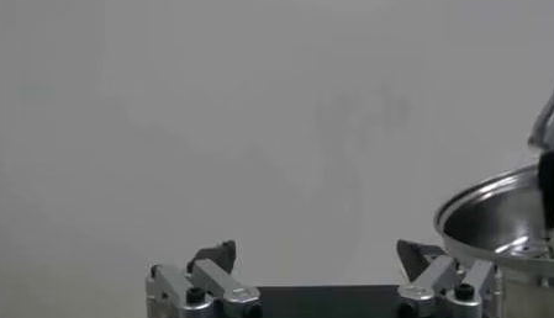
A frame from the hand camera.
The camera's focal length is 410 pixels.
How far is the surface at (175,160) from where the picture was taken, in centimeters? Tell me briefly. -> The distance from the camera to the surface at (175,160) is 63.3 centimeters.
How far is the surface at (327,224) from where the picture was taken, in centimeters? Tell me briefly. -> The distance from the camera to the surface at (327,224) is 63.3 centimeters.
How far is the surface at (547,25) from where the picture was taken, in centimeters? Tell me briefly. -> The distance from the camera to the surface at (547,25) is 58.6 centimeters.
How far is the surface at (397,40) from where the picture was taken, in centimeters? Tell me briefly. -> The distance from the camera to the surface at (397,40) is 60.0 centimeters.
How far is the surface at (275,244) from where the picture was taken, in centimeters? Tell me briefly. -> The distance from the camera to the surface at (275,244) is 64.0 centimeters.
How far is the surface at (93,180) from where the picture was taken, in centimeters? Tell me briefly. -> The distance from the camera to the surface at (93,180) is 64.1 centimeters.
